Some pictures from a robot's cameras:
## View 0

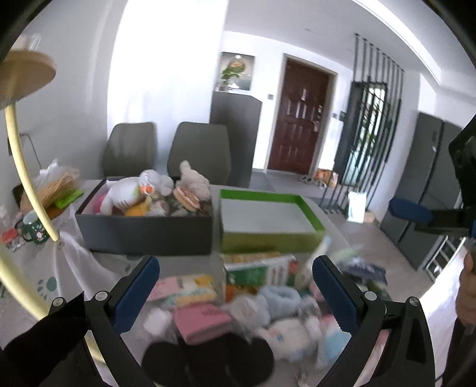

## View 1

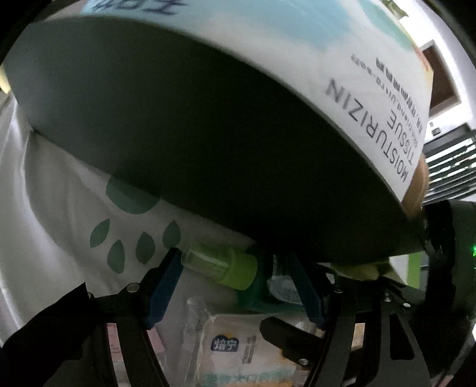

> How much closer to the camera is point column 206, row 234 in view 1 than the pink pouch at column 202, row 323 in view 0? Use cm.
9.0 cm
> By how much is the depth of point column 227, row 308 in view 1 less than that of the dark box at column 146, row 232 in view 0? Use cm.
23.1 cm
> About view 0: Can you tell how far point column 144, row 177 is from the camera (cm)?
about 36.2 cm
